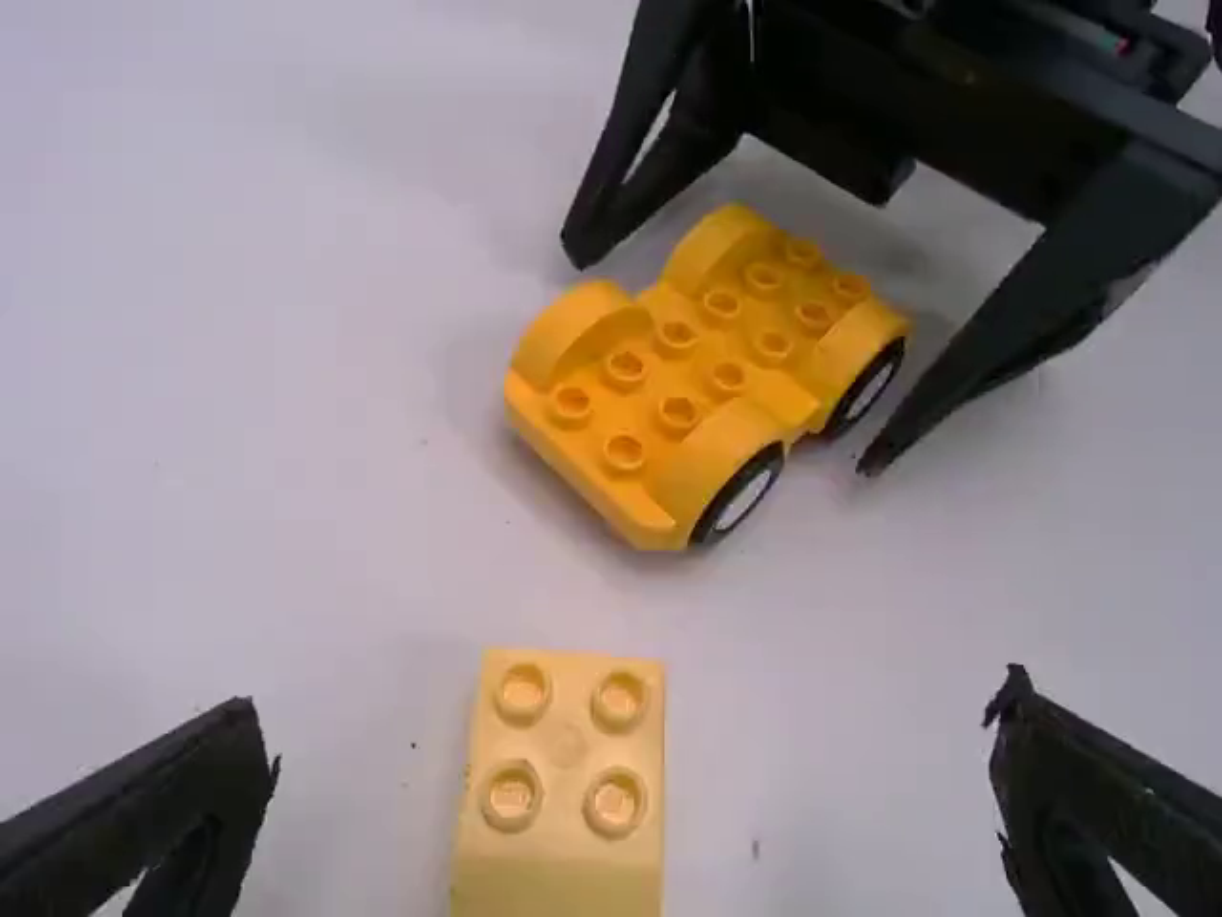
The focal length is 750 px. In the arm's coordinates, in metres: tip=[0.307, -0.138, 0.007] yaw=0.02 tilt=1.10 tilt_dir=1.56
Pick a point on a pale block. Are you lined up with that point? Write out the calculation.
Pale block: at (562, 784)
Going straight down, the gripper lands at: (621, 789)
Offset right in the picture ≈ -0.009 m
Offset up in the picture ≈ 0.001 m
Picture right, in the arm's axes = (cos(yaw), sin(yaw)) = (cos(0.02), sin(0.02)) = (1.000, 0.020)
Picture up, in the arm's axes = (-sin(yaw), cos(yaw)) = (-0.020, 1.000)
Move = offset right × picture right + offset up × picture up = -0.009 × (1.000, 0.020) + 0.001 × (-0.020, 1.000) = (-0.009, 0.001) m
New position = tip + move = (0.307, -0.138) + (-0.009, 0.001) = (0.298, -0.137) m
Length of the move = √((-0.009)² + 0.001²) = 0.009 m
Lined up (within 0.02 m)? 0.009 < 0.02, so yes
